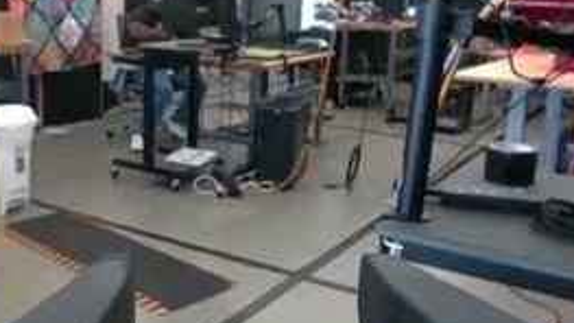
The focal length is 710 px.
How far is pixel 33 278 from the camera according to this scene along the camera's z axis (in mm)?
3342

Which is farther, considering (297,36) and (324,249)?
(297,36)

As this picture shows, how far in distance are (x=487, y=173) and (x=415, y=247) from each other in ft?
1.299

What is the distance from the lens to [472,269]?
122.5 cm

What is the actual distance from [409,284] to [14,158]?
437.1 cm

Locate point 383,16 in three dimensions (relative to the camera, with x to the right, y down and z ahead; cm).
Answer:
(77.4, -121.1, 607.0)

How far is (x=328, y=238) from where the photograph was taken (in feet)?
13.531

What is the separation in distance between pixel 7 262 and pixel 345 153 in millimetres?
3137

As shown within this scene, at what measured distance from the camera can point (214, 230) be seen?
417.1 centimetres

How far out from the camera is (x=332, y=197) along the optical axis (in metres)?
4.929

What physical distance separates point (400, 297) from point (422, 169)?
4.049 ft

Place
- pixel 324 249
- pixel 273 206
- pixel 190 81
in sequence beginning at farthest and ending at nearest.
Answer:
pixel 190 81, pixel 273 206, pixel 324 249

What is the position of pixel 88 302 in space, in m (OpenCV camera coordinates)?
(-0.024, 0.017, 0.083)

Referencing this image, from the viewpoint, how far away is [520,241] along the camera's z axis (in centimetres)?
127.6

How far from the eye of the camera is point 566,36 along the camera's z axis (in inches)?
54.45

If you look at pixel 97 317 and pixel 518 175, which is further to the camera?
pixel 518 175

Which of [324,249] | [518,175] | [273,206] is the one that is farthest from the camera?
[273,206]

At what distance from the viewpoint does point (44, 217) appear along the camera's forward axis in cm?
414.9

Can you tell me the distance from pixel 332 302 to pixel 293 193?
167.5cm

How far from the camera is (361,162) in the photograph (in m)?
5.689

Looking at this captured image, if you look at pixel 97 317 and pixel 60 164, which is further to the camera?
pixel 60 164

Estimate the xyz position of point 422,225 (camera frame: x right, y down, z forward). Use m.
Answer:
(0.237, 0.116, 1.322)

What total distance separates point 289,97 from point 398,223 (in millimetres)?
4137
